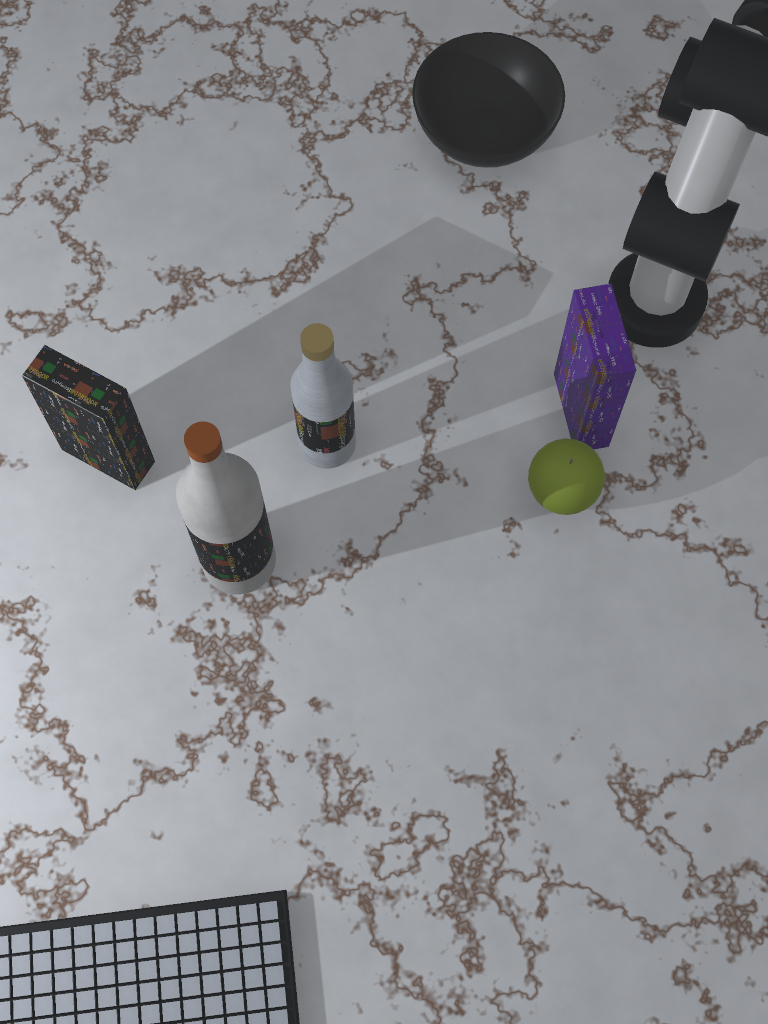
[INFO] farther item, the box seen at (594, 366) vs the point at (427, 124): the point at (427, 124)
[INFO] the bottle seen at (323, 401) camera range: 4.4 ft
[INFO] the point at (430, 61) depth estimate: 5.2 ft
